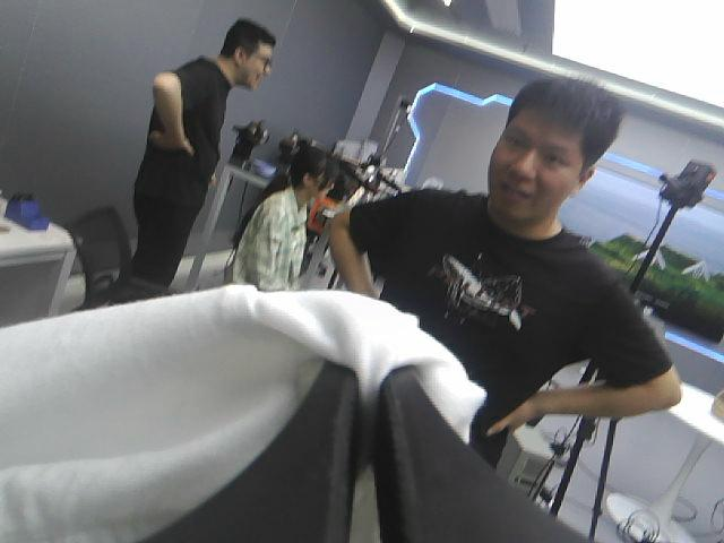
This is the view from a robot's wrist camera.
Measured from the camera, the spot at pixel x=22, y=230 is 2.2 m away.
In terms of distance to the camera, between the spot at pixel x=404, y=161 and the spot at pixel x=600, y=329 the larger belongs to the spot at pixel x=404, y=161.
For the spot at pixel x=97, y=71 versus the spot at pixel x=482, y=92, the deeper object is the spot at pixel x=482, y=92.
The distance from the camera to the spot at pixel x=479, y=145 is 5.1 m.
